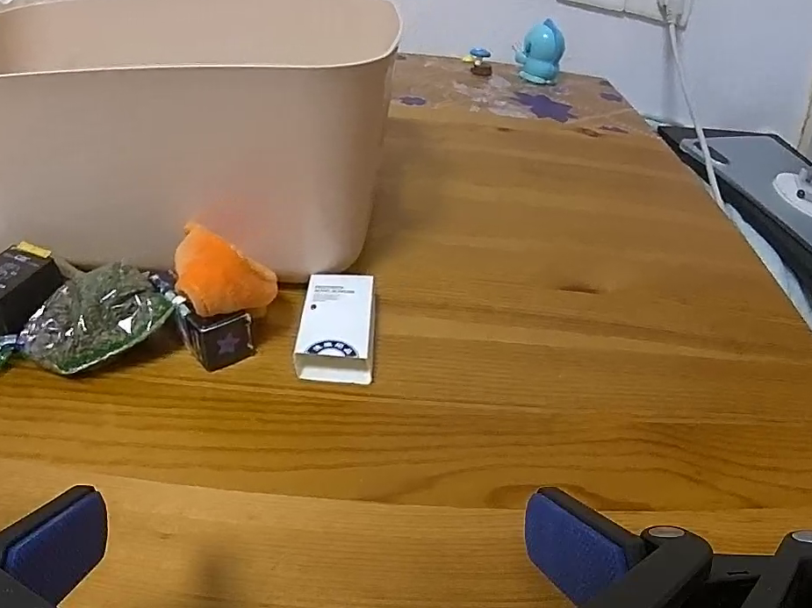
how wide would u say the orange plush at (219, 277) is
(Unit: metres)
0.031 metres
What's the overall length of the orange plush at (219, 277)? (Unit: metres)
0.044 metres
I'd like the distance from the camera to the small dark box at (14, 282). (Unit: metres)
0.286 metres
